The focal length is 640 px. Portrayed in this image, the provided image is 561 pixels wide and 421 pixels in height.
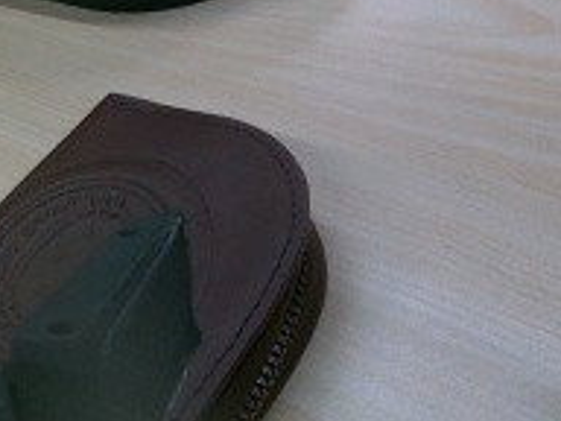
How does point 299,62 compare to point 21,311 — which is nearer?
point 21,311

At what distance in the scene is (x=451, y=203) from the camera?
0.530 ft

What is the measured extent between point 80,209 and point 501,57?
0.125 meters

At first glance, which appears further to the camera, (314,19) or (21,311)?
(314,19)

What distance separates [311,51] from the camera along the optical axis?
207mm

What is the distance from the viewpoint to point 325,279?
0.157 meters

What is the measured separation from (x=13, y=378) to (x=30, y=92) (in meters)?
0.185

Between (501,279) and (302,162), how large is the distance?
6.6cm

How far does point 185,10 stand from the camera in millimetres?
236

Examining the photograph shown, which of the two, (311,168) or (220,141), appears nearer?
(220,141)

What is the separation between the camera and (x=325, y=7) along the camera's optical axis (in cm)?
21.7

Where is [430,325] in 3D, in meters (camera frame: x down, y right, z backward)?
(0.027, 0.035, -0.146)

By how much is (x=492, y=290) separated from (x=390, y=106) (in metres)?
0.066

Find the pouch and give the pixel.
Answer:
(214, 197)

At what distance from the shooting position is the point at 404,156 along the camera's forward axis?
17.4 centimetres

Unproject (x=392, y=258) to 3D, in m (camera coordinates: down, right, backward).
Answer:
(0.012, 0.029, -0.158)

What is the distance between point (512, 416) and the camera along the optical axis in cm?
13.0

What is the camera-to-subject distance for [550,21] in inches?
7.33
